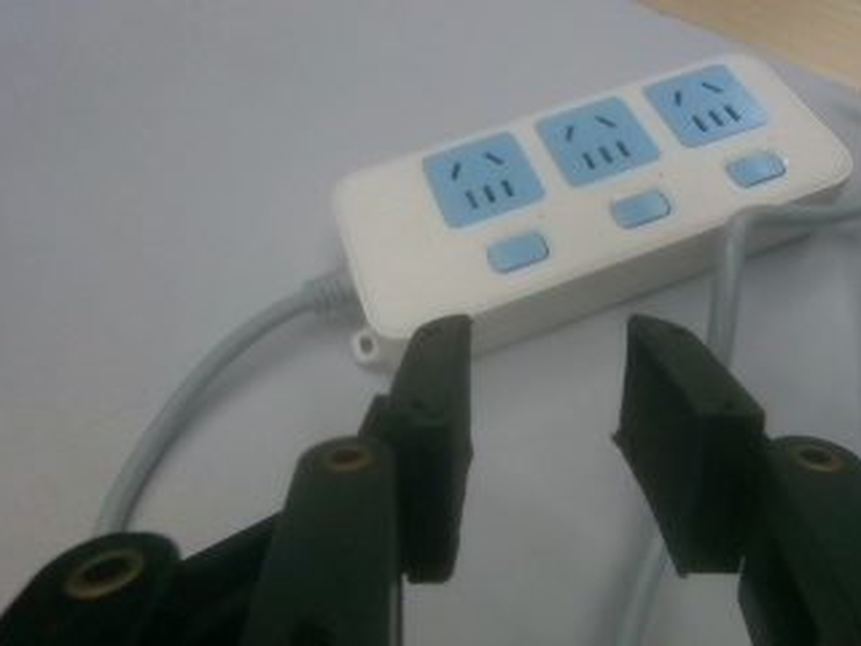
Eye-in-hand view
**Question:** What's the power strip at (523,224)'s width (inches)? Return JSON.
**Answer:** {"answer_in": 2.9}

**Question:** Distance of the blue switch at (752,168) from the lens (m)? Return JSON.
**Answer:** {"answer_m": 0.191}

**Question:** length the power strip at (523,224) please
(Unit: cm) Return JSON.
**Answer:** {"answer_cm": 16.5}

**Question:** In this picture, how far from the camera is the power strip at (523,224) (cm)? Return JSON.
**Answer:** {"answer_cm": 18.6}

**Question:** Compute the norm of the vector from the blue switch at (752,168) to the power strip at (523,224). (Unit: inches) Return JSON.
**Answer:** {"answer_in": 3.1}

